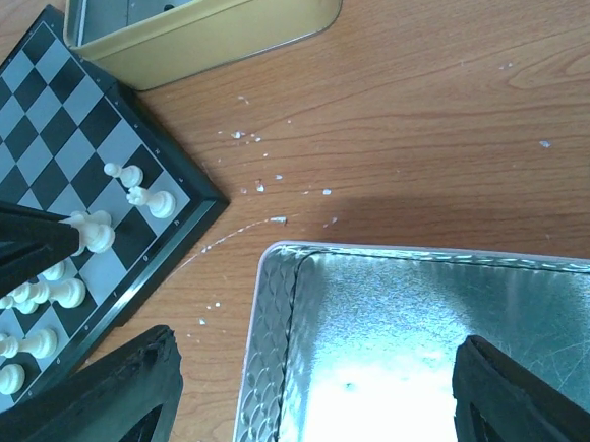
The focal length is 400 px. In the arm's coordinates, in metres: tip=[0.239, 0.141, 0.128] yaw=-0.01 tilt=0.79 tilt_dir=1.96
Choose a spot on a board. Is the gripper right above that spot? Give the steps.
Board: pixel (63, 119)
Where the gripper would land: (407, 327)
Offset right in the image: about -0.259 m
Offset up in the image: about 0.155 m
Image right, in the arm's axes = (cos(yaw), sin(yaw)) = (cos(-0.01), sin(-0.01)) = (1.000, -0.010)
Image up, in the arm's axes = (-sin(yaw), cos(yaw)) = (0.010, 1.000)
Move = offset right * image right + offset up * image up = -0.259 * (1.000, -0.010) + 0.155 * (0.010, 1.000) = (-0.257, 0.158) m
Target = tip + move = (0.239, 0.141) + (-0.257, 0.158) = (-0.018, 0.299) m
Length of the move = sqrt((-0.257)^2 + 0.158^2) = 0.302 m
Lined up (within 0.02 m)? 0.302 >= 0.02, so no
